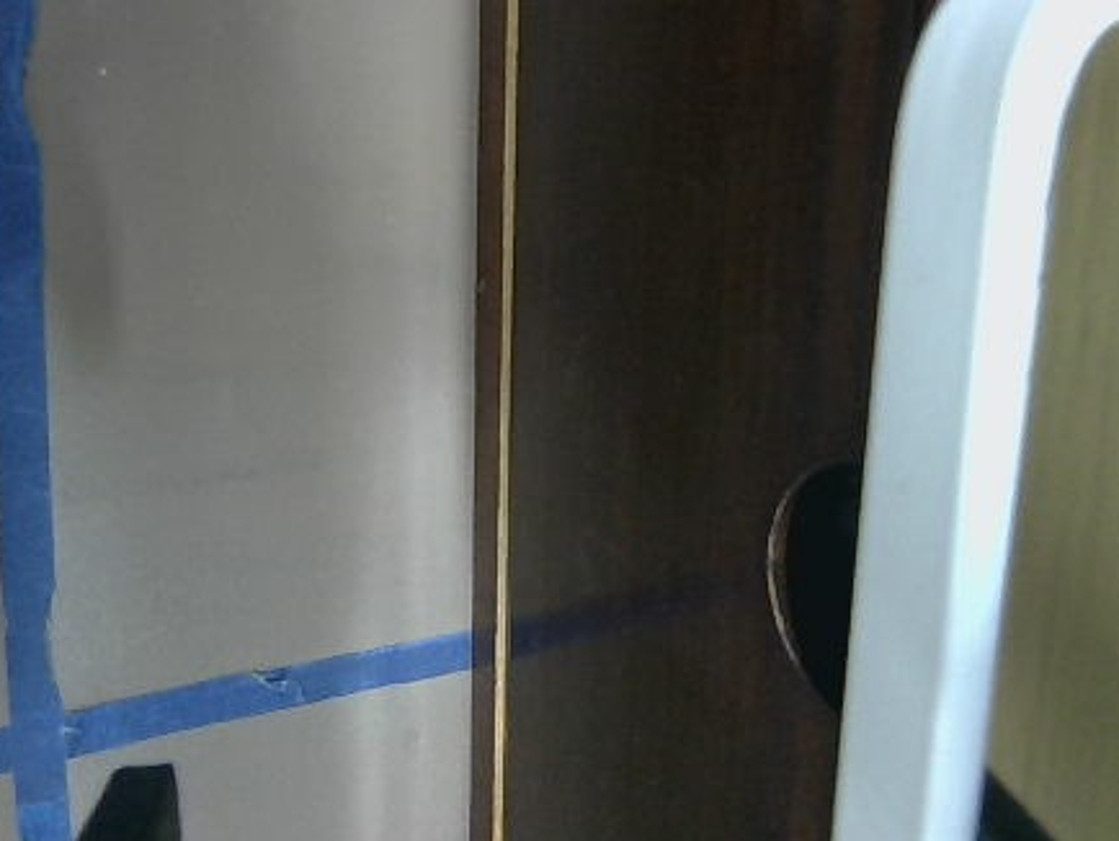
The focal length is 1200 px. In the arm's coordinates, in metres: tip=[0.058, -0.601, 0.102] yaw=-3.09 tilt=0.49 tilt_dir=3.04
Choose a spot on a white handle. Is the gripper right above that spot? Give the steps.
White handle: at (952, 380)
Going straight down, the gripper lands at: (263, 545)
Offset right in the picture ≈ 0.027 m
Offset up in the picture ≈ 0.059 m
Picture right, in the arm's axes = (cos(yaw), sin(yaw)) = (cos(-3.09), sin(-3.09)) = (-0.999, -0.052)
Picture up, in the arm's axes = (-sin(yaw), cos(yaw)) = (0.052, -0.999)
Move = offset right · picture right + offset up · picture up = 0.027 · (-0.999, -0.052) + 0.059 · (0.052, -0.999) = (-0.024, -0.060) m
New position = tip + move = (0.058, -0.601) + (-0.024, -0.060) = (0.034, -0.661) m
Length of the move = √((-0.024)² + (-0.060)²) = 0.065 m
Lined up (within 0.02 m)? 0.065 ≥ 0.02, so no
